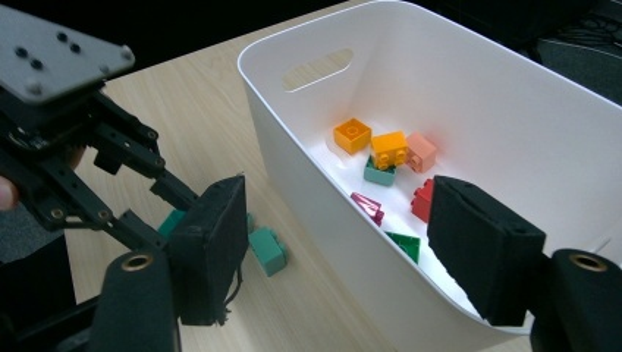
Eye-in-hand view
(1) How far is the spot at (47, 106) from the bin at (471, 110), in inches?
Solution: The segment joining the spot at (47, 106) and the bin at (471, 110) has a length of 12.3 in.
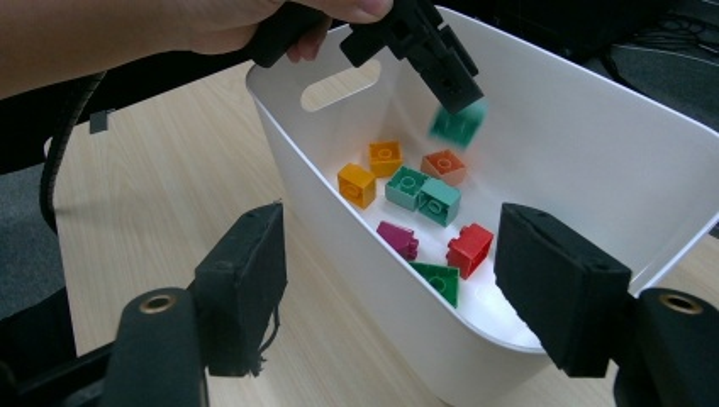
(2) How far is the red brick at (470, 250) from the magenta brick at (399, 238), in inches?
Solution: The segment joining the red brick at (470, 250) and the magenta brick at (399, 238) has a length of 2.2 in.
